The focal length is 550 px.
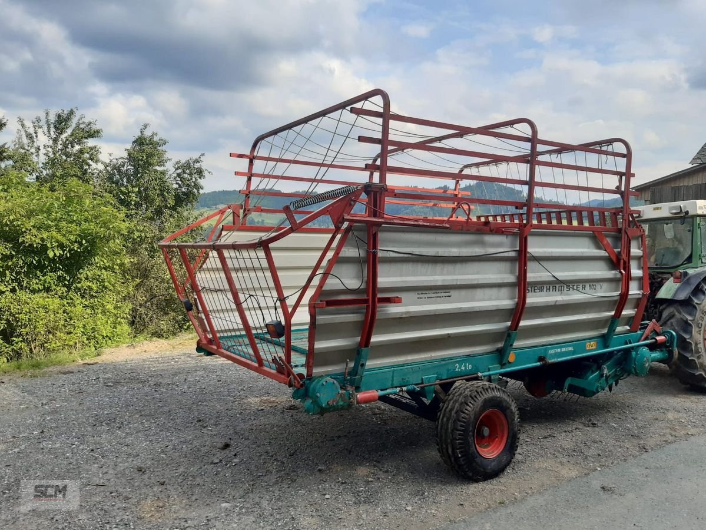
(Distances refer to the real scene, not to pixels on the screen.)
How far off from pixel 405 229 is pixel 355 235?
417 millimetres

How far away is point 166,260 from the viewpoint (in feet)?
15.9

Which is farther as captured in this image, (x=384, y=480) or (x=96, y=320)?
(x=96, y=320)

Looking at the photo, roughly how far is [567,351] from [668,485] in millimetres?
1233

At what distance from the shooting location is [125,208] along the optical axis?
37.3 feet

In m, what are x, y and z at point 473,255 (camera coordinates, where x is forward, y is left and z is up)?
(4.03, -0.88, 0.07)

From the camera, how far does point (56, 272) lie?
8055 millimetres

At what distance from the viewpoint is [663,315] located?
6090 millimetres

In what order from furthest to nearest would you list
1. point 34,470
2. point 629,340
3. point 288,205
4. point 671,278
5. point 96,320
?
point 96,320, point 671,278, point 629,340, point 34,470, point 288,205

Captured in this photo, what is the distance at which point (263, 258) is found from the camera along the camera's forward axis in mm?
5312

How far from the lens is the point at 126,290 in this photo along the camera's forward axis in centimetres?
917

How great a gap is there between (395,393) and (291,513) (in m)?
1.03

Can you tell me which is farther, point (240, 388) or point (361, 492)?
point (240, 388)

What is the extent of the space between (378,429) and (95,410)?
2989mm

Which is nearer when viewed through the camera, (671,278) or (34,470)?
(34,470)

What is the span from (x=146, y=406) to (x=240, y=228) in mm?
2306

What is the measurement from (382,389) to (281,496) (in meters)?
1.01

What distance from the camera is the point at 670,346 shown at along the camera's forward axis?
5.68 meters

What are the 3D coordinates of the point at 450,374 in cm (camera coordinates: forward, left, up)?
(408, -72, -81)

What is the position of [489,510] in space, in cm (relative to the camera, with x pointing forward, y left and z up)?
(359, -89, -160)

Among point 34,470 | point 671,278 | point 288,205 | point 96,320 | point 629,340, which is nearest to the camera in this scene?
point 288,205

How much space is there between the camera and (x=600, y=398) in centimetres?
612

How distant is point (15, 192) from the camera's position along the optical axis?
791cm
